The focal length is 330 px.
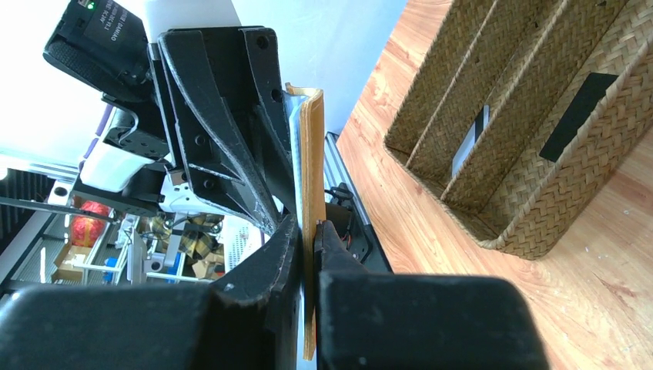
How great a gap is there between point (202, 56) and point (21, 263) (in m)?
4.808

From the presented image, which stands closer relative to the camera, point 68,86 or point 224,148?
point 224,148

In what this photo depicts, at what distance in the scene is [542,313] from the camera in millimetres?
291

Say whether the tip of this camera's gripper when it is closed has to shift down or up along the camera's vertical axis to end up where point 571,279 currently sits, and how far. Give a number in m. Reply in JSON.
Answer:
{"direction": "down", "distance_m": 0.064}

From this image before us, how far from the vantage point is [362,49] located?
2.467ft

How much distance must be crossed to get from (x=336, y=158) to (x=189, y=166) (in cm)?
59.7

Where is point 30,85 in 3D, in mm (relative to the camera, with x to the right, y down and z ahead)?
(-597, -200, 668)

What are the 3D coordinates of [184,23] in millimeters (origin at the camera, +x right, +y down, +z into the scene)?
(-76, -87, 179)

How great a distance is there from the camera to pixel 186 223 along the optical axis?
3.044 feet

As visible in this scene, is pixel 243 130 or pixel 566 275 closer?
pixel 243 130

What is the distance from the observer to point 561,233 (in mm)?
289

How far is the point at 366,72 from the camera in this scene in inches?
31.39

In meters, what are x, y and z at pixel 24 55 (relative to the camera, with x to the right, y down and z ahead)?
(-0.579, -0.248, 0.635)

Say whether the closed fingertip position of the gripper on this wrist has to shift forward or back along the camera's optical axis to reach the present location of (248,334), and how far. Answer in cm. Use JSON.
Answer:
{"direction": "back", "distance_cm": 10.0}

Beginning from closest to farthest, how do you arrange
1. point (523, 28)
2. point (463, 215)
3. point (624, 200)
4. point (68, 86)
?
point (624, 200), point (463, 215), point (523, 28), point (68, 86)

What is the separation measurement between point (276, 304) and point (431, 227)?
0.414 metres

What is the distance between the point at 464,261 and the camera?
38.1 centimetres

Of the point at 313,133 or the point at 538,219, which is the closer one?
the point at 313,133

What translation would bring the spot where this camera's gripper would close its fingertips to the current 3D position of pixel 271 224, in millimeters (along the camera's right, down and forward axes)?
(-21, 4, 25)

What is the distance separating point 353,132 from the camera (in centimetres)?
73.9

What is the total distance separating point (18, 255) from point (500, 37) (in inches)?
192.40

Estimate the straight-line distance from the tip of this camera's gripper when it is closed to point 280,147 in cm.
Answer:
5.8

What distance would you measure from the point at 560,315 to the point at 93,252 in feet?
15.148

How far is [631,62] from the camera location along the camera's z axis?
0.223 metres

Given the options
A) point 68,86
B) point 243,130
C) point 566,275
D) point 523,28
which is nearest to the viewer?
point 243,130

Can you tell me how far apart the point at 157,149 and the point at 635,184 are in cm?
41.0

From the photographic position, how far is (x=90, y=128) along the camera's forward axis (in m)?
0.739
